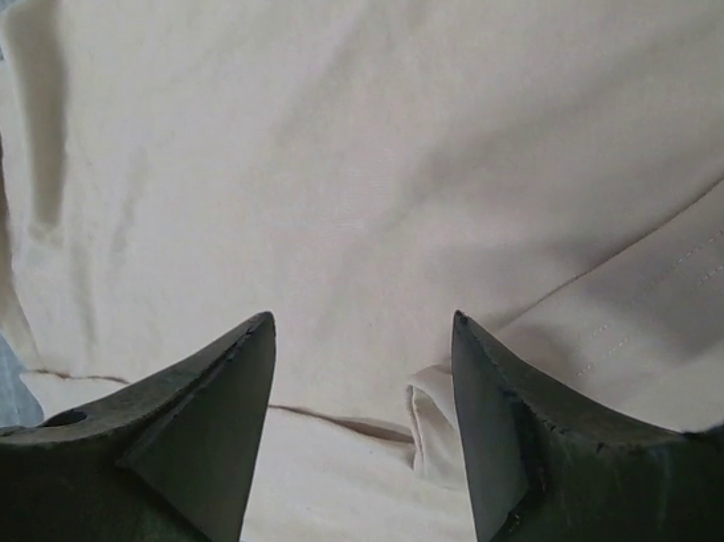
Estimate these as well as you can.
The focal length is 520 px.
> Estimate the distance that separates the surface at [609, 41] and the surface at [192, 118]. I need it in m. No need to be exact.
The surface at [609, 41] and the surface at [192, 118] are 0.18 m apart.
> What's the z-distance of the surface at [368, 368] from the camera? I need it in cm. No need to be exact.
Measured from the camera, the surface at [368, 368] is 23 cm away.
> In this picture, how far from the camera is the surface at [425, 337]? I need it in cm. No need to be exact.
In this image, the depth of the surface at [425, 337] is roughly 21 cm.
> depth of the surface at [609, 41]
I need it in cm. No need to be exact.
The surface at [609, 41] has a depth from the camera of 14 cm.
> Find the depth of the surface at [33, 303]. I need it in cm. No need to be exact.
The surface at [33, 303] is at a depth of 42 cm.
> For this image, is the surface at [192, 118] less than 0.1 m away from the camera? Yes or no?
no
